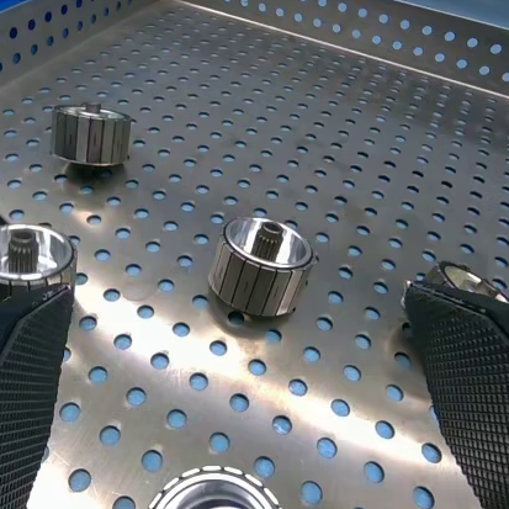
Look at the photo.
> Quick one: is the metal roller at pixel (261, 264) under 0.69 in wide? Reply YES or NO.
NO
